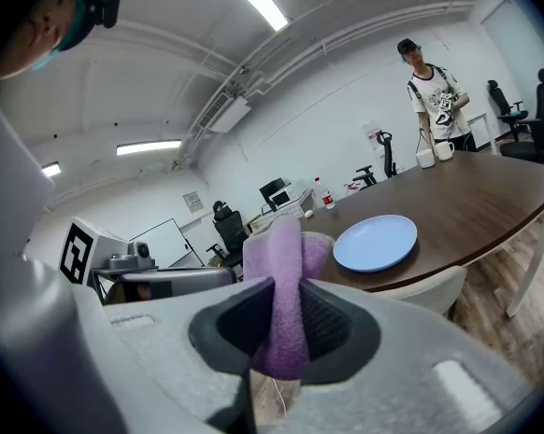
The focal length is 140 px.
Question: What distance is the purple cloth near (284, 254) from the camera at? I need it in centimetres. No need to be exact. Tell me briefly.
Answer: The purple cloth near (284, 254) appears at a camera distance of 11 centimetres.

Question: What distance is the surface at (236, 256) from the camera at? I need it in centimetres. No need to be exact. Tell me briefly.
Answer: The surface at (236, 256) appears at a camera distance of 203 centimetres.

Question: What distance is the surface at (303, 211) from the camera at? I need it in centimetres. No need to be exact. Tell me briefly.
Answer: The surface at (303, 211) appears at a camera distance of 211 centimetres.

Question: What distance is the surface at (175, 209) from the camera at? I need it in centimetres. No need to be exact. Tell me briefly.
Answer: The surface at (175, 209) appears at a camera distance of 354 centimetres.

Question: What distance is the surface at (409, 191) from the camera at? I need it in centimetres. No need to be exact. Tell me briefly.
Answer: The surface at (409, 191) appears at a camera distance of 47 centimetres.

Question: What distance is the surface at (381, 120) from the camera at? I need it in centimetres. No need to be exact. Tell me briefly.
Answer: The surface at (381, 120) appears at a camera distance of 180 centimetres.

